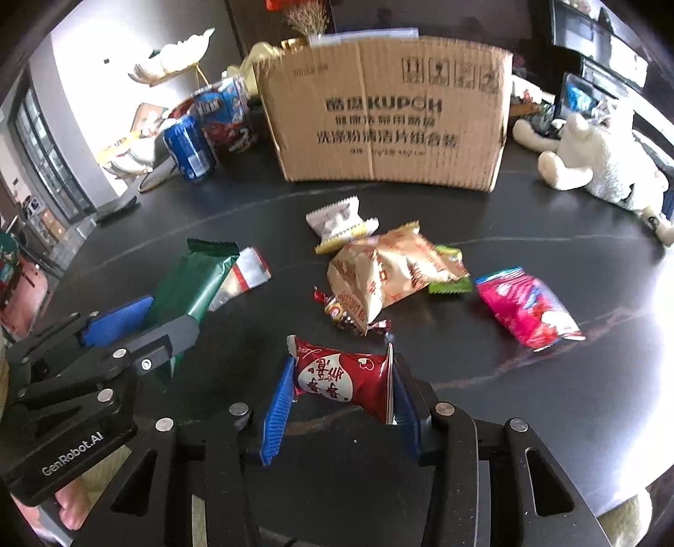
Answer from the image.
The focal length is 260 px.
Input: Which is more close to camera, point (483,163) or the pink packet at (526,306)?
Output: the pink packet at (526,306)
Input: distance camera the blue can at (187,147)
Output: 30.2 centimeters
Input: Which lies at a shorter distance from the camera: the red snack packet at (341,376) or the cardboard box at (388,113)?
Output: the red snack packet
